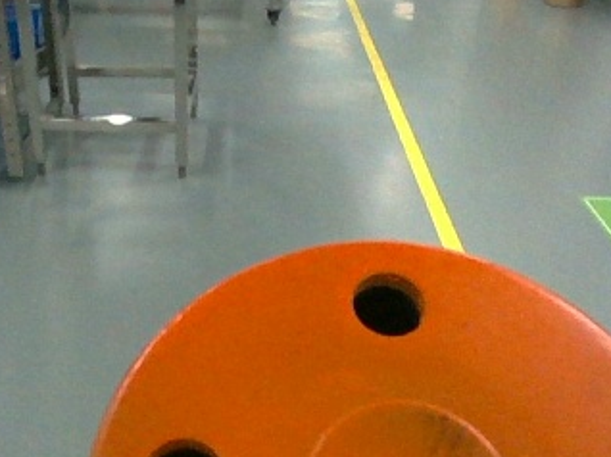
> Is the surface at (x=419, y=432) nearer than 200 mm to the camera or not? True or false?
true
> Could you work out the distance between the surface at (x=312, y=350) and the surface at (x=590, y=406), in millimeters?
29 mm
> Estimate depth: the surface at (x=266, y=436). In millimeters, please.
79 mm
